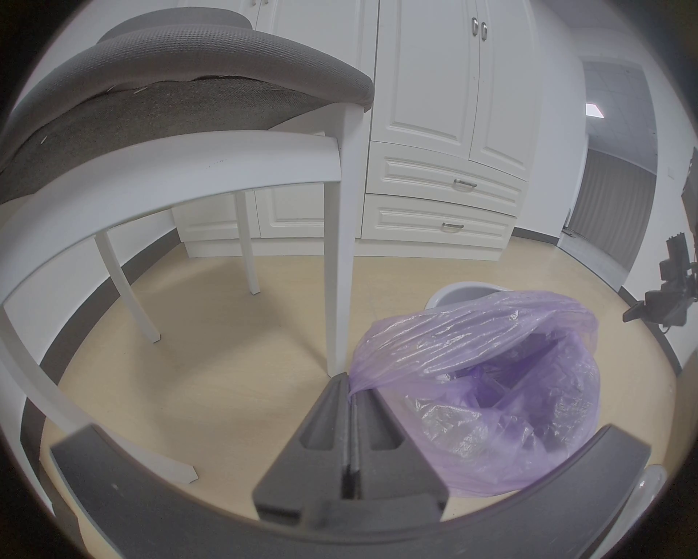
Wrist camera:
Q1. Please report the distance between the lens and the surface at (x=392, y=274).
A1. around 696 millimetres

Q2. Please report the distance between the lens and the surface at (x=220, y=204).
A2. around 604 millimetres

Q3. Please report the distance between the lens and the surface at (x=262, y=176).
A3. around 107 millimetres

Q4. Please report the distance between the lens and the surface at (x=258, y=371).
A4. around 347 millimetres

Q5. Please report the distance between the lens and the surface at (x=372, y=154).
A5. around 563 millimetres

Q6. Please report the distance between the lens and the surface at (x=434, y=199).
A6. around 665 millimetres

